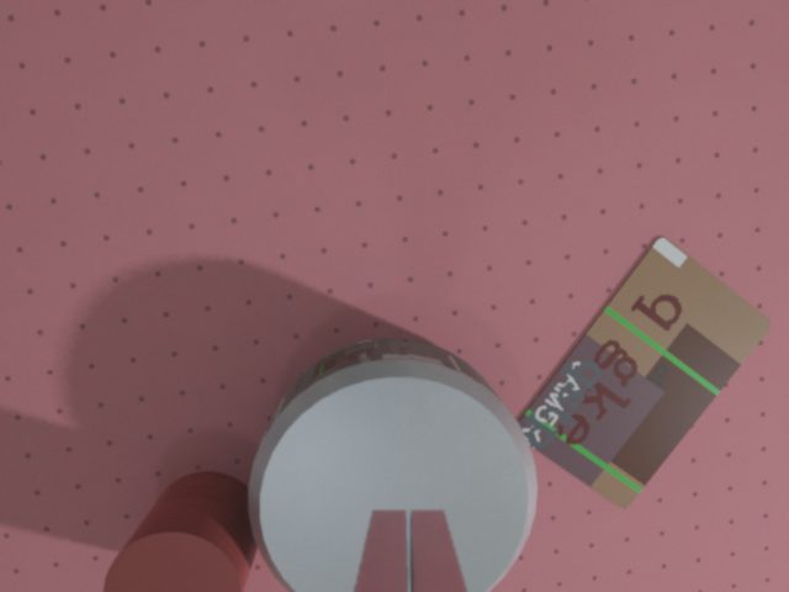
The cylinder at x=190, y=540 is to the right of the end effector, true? no
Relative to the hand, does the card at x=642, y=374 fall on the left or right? right
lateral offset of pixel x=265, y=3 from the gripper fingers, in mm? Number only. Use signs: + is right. -43
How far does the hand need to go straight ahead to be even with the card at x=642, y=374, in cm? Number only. 9.2
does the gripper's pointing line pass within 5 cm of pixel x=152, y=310 no
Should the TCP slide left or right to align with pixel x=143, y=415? left
